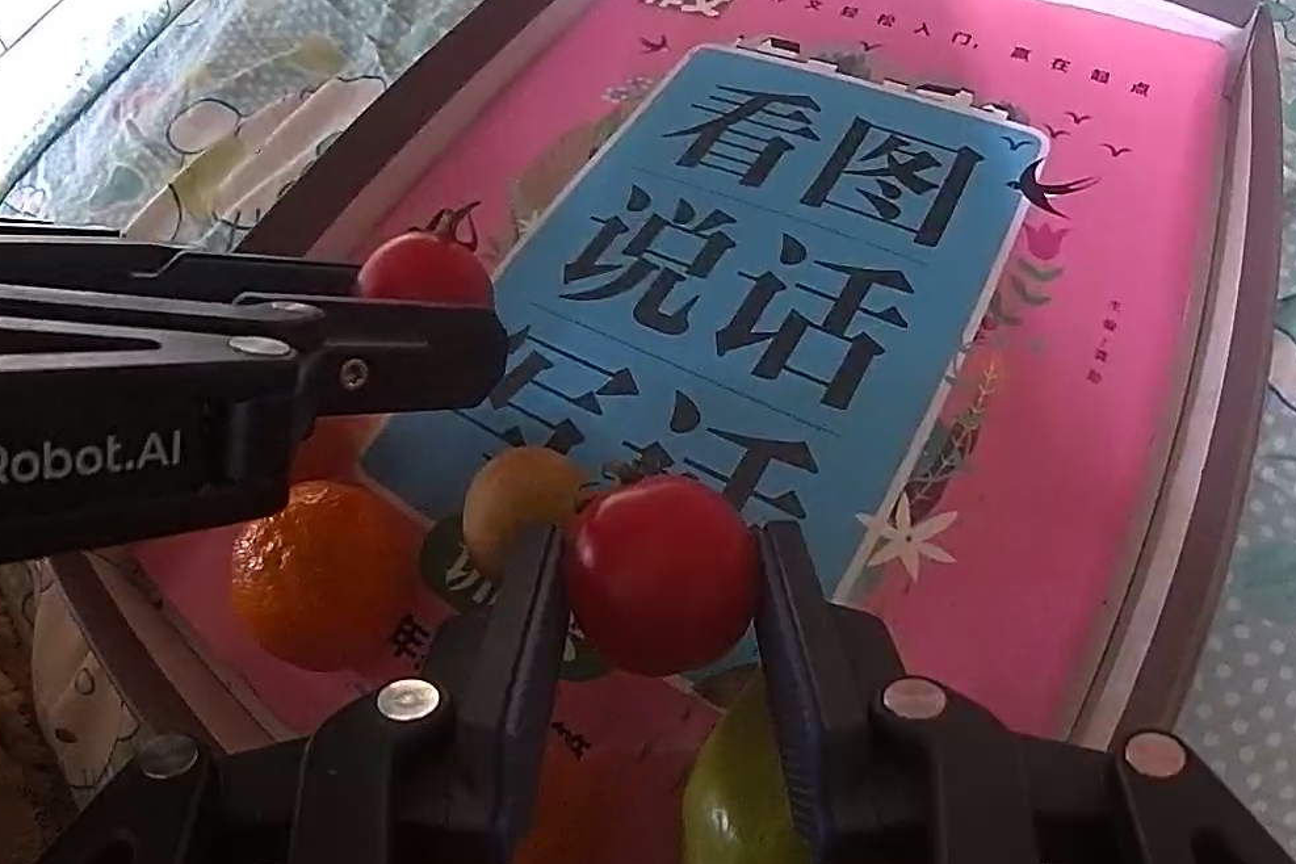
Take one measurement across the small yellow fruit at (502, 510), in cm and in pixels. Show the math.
True size ≈ 2.5 cm
Edges: (462, 541), (568, 461)
Apparent size = √((568 - 462)² + (541 - 461)²) = 133 px
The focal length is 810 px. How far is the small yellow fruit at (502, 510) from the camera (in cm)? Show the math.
Depth = focal length · true size / apparent size = 810 · 2.5 / 133 = 15.2 cm
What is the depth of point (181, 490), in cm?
6.9
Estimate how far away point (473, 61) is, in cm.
23.7
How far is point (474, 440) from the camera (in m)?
0.178
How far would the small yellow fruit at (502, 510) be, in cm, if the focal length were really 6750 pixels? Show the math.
Depth = focal length · true size / apparent size = 6750 · 2.5 / 133 = 126.9 cm
